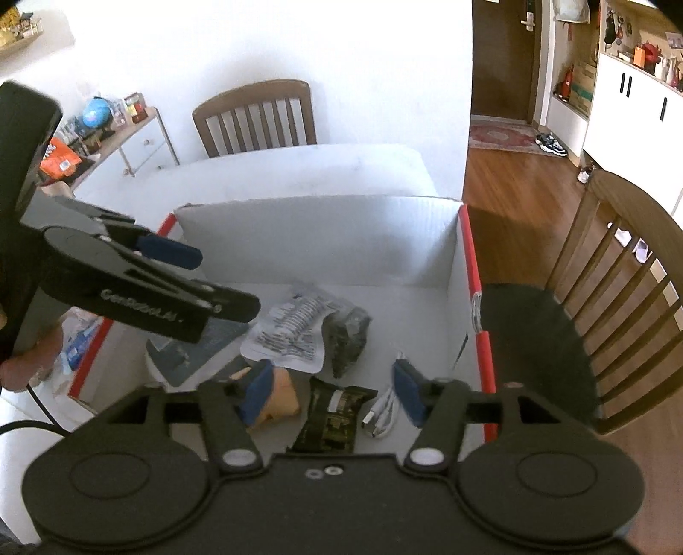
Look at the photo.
Prompt: Estimate how far the spot at pixel [185, 184] lies from the spot at pixel [207, 76] in the physical scene. No need to be exact.
Response: around 779 mm

Prompt: quick q: the spot at pixel [495, 341] under 1000 mm from the cam? (yes/no)
Response: yes

Prompt: Is the spot at pixel [311, 348] nearer to the camera than the spot at pixel [144, 68], or the other way round?
Response: the spot at pixel [311, 348]

Prompt: The spot at pixel [503, 267] vs the spot at pixel [185, 184]: is the first one nearer the camera? (yes/no)
Response: no

Prompt: Could you tell me how far apart the spot at pixel [495, 341] and the spot at pixel [503, 267] really are? No need to be exact.
Response: around 854 mm

Prompt: What distance separates the spot at pixel [586, 194] from the camera? No need to be exact.
Response: around 475 mm

Prompt: distance camera the spot at pixel [207, 76]
No need to be exact.
Response: around 967 mm

Prompt: Find the distance between the spot at pixel [144, 68] and the spot at pixel [311, 348]. No need to be exact.
Response: around 1407 mm

